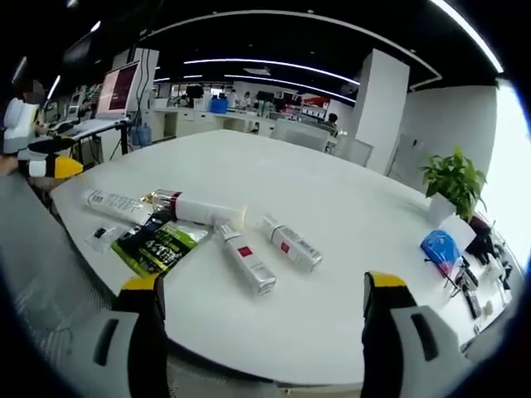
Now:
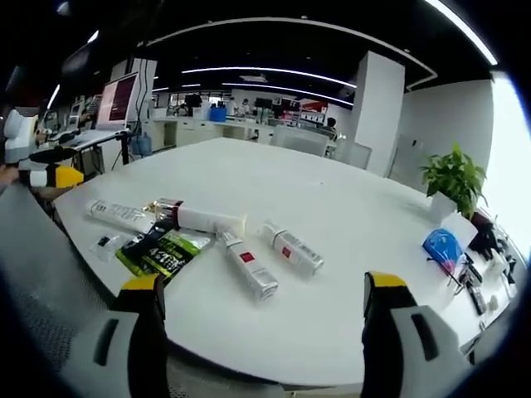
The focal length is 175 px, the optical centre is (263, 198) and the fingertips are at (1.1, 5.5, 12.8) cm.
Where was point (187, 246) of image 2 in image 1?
[184, 239]
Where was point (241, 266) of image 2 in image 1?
[238, 261]
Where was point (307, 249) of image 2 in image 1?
[306, 245]
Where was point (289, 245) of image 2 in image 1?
[287, 241]
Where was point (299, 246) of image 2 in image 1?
[297, 241]
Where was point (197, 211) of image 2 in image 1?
[196, 203]
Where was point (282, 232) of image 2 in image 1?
[281, 227]
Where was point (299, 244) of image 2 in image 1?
[298, 239]
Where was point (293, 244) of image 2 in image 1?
[292, 239]
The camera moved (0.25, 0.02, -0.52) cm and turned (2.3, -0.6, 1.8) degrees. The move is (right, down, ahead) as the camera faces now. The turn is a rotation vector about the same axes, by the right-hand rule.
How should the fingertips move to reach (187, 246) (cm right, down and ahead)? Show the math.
Match in image 1: (184, 239)
Lens distortion: small
With the camera's turn undone = (184, 239) rotated by (-2.3, 0.6, -1.8) degrees = (187, 249)
Shift in y = 249 − 246 = 3 px, too small to triangulate
Estimated depth ≈ 23.7 cm
Right of the camera ≈ -11.3 cm
Down from the camera ≈ 7.2 cm
Offset = (right, down, depth) − fingertips = (-11.3, 7.2, 23.7) − (1.1, 5.5, 12.8) = (-12.4, 1.7, 10.9) cm
If I closed now, would that point be between the fingertips? no
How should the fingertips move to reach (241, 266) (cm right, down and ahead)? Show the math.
Match in image 1: (238, 261)
Lens distortion: small
With the camera's turn undone = (238, 261) rotated by (-2.3, 0.6, -1.8) degrees = (242, 270)
Shift in y = 270 − 266 = 4 px, too small to triangulate
Estimated depth ≈ 20.3 cm
Right of the camera ≈ -2.8 cm
Down from the camera ≈ 8.4 cm
Offset = (right, down, depth) − fingertips = (-2.8, 8.4, 20.3) − (1.1, 5.5, 12.8) = (-3.9, 2.9, 7.5) cm
If I closed now, would that point be between the fingertips? no
